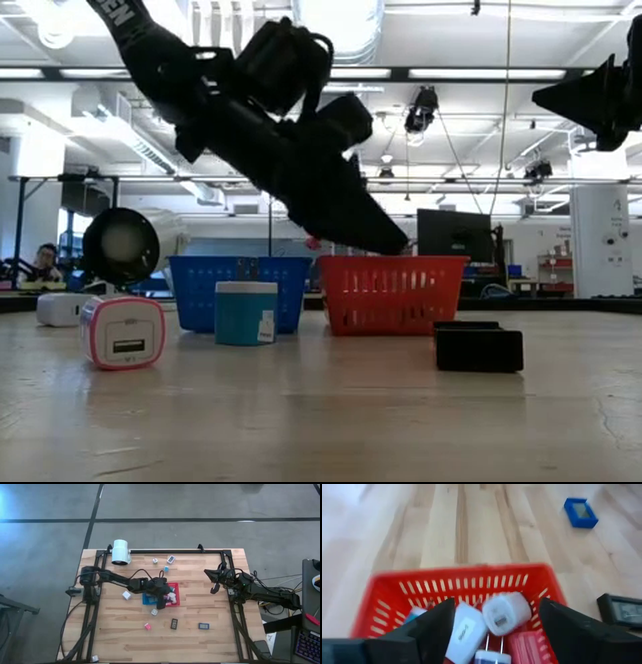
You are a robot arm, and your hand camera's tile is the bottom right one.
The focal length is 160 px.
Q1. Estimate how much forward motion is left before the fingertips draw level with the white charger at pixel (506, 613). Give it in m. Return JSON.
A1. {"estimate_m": 0.014}

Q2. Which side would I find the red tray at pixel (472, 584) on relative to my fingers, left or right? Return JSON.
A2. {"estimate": "left"}

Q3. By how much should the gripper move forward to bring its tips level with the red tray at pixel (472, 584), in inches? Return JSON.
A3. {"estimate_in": 1.7}

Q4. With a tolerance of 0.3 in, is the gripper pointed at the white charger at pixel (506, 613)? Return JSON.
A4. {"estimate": false}

